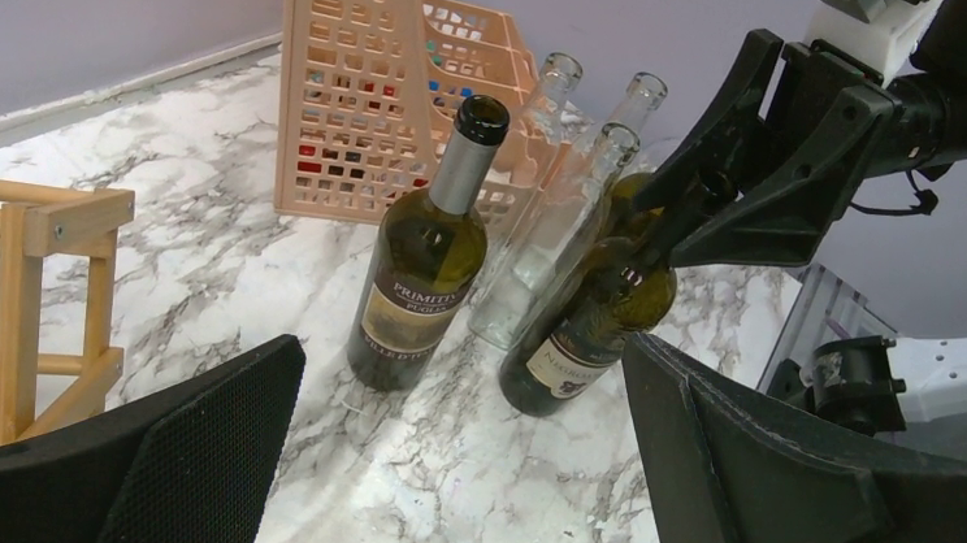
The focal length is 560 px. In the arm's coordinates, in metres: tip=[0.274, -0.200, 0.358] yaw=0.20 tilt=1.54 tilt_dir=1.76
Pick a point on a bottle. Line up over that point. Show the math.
Bottle: pixel (432, 239)
Where the gripper would land: below the image
Gap right in the image ~ 0.016 m
Gap up in the image ~ 0.158 m
Image right, in the arm's axes = (cos(yaw), sin(yaw)) = (cos(0.20), sin(0.20)) = (0.980, 0.199)
Image up, in the arm's axes = (-sin(yaw), cos(yaw)) = (-0.199, 0.980)
Move = gap right * image right + gap up * image up = 0.016 * (0.980, 0.199) + 0.158 * (-0.199, 0.980) = (-0.016, 0.158) m
New position = tip + move = (0.274, -0.200) + (-0.016, 0.158) = (0.258, -0.042) m
Length of the move = sqrt((-0.016)**2 + 0.158**2) = 0.159 m
Lined up to begin with (within 0.02 m)? 0.159 >= 0.02, so no
